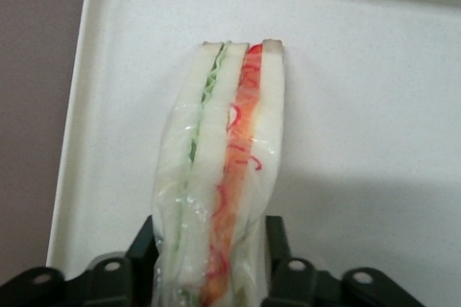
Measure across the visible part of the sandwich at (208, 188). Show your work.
Real size ~ 4.3 cm
Edges: (154, 184), (271, 194)
Apparent size = sqrt((271 - 154)**2 + (194 - 184)**2) = 117 px
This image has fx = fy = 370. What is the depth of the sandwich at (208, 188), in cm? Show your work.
Depth = focal length * real size / apparent size = 370 * 4.3 / 117 = 13.6 cm
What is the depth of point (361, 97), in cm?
21.4
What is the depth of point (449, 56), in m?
0.211
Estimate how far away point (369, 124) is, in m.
0.213
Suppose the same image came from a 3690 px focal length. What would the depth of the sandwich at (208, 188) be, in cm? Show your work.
Depth = focal length * real size / apparent size = 3690 * 4.3 / 117 = 135.6 cm
